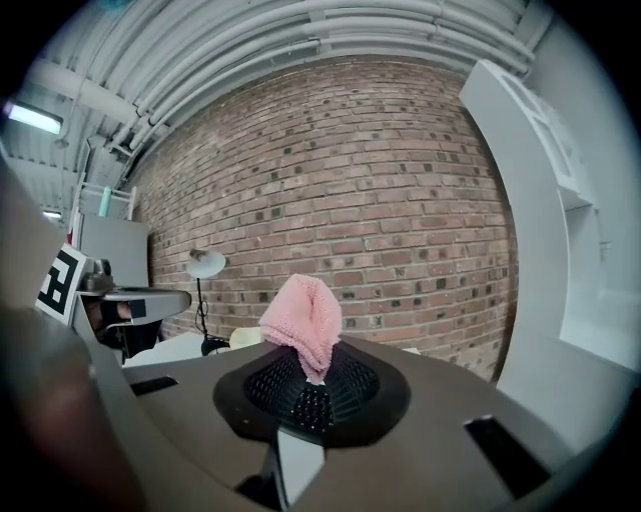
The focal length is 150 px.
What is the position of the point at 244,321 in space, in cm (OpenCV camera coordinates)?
(-33.8, 28.2, 62.3)

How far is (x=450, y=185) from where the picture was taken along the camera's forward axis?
465mm

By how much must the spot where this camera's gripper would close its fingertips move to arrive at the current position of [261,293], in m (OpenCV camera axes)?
(-0.232, 0.088, 0.500)

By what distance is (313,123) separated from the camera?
0.564 meters

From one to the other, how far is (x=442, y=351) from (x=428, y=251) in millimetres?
428

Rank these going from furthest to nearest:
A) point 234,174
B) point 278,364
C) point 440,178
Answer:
point 234,174, point 440,178, point 278,364

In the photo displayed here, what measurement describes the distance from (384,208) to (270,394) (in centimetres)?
59.1

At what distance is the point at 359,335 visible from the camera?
533 mm

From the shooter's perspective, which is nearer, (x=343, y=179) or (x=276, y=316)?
(x=276, y=316)

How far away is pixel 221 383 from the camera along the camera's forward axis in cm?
4.1

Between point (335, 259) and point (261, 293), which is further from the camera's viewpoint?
point (261, 293)

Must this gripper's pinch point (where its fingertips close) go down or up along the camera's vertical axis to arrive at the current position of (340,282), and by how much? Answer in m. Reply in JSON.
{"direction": "down", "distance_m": 0.030}

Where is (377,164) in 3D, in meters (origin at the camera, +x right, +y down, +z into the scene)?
(0.233, -0.383, 0.520)

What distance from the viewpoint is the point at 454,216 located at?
465 mm

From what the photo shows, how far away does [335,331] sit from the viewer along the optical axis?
3.59 inches

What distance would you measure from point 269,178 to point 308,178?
0.588 feet

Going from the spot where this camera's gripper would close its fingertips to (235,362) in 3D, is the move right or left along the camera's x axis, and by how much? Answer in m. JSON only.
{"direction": "left", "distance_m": 0.033}

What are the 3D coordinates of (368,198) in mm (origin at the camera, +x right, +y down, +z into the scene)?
(186, -233, 528)

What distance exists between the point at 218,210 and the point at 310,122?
0.617 metres

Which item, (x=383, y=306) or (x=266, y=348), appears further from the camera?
(x=383, y=306)

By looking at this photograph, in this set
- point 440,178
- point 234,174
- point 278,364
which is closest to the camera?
point 278,364

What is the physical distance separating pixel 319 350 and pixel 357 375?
0.027 m

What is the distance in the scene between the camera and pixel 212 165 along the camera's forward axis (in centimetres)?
66.0

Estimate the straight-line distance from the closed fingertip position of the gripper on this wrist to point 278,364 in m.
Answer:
0.041

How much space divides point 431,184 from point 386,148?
0.236 m

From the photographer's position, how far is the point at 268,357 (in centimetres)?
6.7

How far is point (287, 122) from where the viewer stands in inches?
22.97
